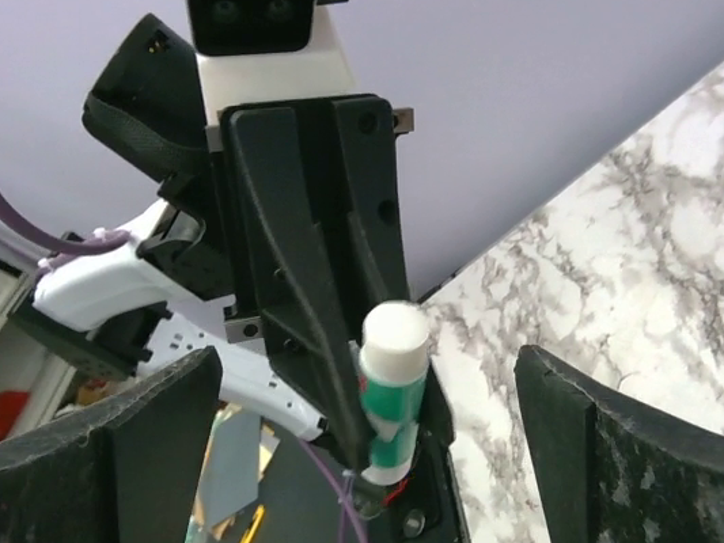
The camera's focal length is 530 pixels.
When you look at this photo, can you tell me which of the two, the surface at (163, 159) or the surface at (671, 386), is positioned farther away from the camera that took it? Answer: surface at (671, 386)
Can you tell how much farther the camera is from the surface at (64, 344) than from the surface at (76, 494) (inches)? Answer: 15.9
Who's farther from the camera here, the surface at (696, 22) or the surface at (383, 205)? Answer: surface at (696, 22)
What's the as-the-crow-flies distance from the surface at (76, 494) to the surface at (671, 386) (inches)? Answer: 19.5
Under 4 inches from the camera, the surface at (332, 125)? Answer: No
